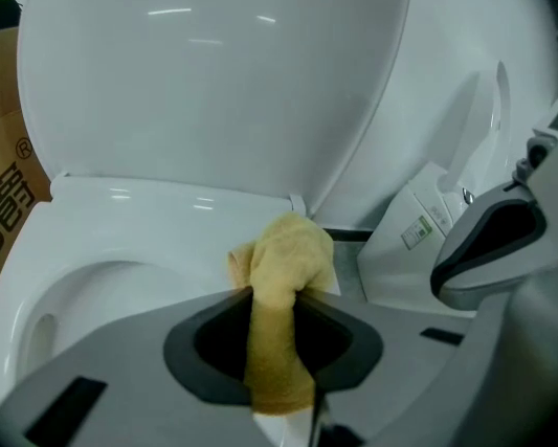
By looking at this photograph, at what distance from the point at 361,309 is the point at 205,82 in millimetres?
167

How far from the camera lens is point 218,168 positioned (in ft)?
0.430

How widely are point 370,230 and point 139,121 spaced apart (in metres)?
0.902

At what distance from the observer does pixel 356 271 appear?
719mm

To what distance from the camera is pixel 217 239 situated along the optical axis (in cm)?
12.9

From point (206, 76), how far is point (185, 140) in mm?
53

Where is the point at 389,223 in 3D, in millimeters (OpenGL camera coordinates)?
(422, -7, -542)

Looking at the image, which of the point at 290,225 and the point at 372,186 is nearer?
the point at 290,225

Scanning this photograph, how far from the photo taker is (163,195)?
0.125m

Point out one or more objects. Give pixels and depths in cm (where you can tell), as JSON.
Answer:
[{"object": "raised lid", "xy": [214, 54]}, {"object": "cloth", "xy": [284, 254], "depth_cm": 10.5}, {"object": "toilet seat", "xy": [129, 207], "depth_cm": 10.9}]

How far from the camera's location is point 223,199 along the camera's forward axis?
0.144 meters

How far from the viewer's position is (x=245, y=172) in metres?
0.140

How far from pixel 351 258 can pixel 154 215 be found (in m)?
0.809

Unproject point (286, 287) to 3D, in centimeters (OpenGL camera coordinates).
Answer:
(0.5, -3.7, -9.0)

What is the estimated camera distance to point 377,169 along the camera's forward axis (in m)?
0.484

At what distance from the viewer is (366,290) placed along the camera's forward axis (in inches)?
25.55

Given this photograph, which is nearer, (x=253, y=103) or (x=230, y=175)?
(x=253, y=103)

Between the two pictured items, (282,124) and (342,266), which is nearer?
(282,124)
